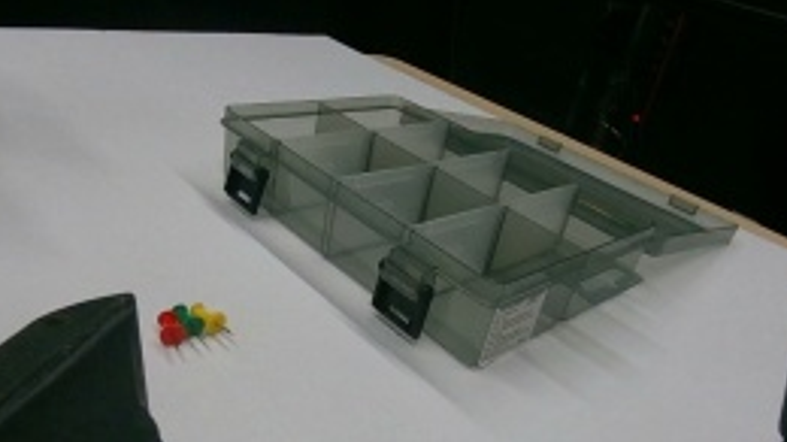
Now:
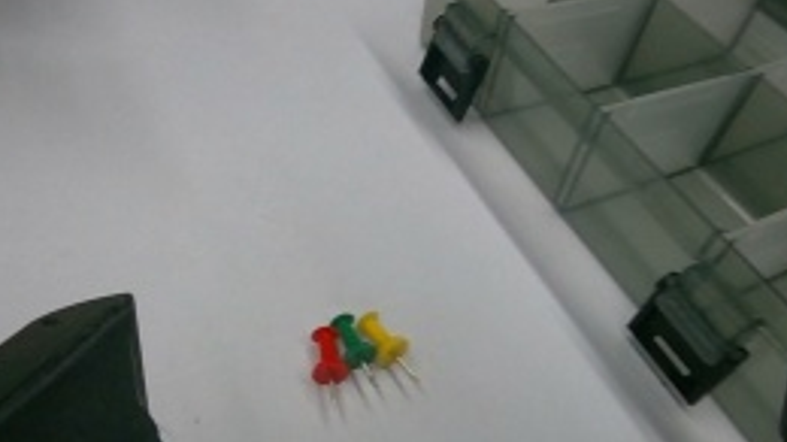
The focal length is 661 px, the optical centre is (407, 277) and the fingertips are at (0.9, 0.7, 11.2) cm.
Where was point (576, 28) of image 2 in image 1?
[327, 153]
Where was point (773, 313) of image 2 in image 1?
[444, 263]
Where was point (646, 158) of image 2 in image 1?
[366, 201]
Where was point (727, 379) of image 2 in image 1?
[428, 313]
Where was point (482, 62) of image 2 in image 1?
[264, 171]
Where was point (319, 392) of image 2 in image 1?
[166, 350]
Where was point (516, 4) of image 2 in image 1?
[283, 137]
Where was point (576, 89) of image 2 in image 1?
[321, 171]
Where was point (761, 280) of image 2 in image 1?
[437, 249]
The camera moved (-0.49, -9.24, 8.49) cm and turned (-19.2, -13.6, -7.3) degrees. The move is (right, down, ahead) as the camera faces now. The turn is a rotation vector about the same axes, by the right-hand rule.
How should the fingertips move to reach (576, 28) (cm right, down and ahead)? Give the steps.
Same point in image 1: (327, 153)
Lens distortion: small
Without the rotation = (327, 153) rotated by (19.2, 13.6, 7.3) degrees = (520, -103)
Shift in y = -103 − 28 = -131 px
Pixels from centre = -103 − 277 = -380 px
Depth = (focal length × move down − pixels from centre × move ahead) / shift = (661 × (-9.24) − (-380) × 8.49) / (-131) = (-6107.64 − (-3226.2)) / (-131) = -2881.44 / (-131) = 22.0 cm
Right of the camera = (x − centre x) × depth / focal length = (576 − 407) × 22.0 / 661 = 5.6 cm
Down from the camera = (y − centre y) × depth / focal length = (28 − 277) × 22.0 / 661 = -8.3 cm
From the fingertips = (right, down, depth) − fingertips = (5.6, -8.3, 22.0) − (0.9, 0.7, 11.2) = (4.7, -9.0, 10.8) cm
Between the fingers? no
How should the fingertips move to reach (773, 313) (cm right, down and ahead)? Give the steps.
Same point in image 1: (444, 263)
Lens distortion: small
Without the rotation = (444, 263) rotated by (19.2, 13.6, 7.3) degrees = (633, 41)
Shift in y = 41 − 313 = -272 px
Pixels from centre = 41 − 277 = -236 px
Depth = (focal length × move down − pixels from centre × move ahead) / shift = (661 × (-9.24) − (-236) × 8.49) / (-272) = (-6107.64 − (-2003.64)) / (-272) = -4104 / (-272) = 15.1 cm
Right of the camera = (x − centre x) × depth / focal length = (773 − 407) × 15.1 / 661 = 8.4 cm
Down from the camera = (y − centre y) × depth / focal length = (313 − 277) × 15.1 / 661 = 0.8 cm
From the fingertips = (right, down, depth) − fingertips = (8.4, 0.8, 15.1) − (0.9, 0.7, 11.2) = (7.5, 0.1, 3.9) cm
Between the fingers? no
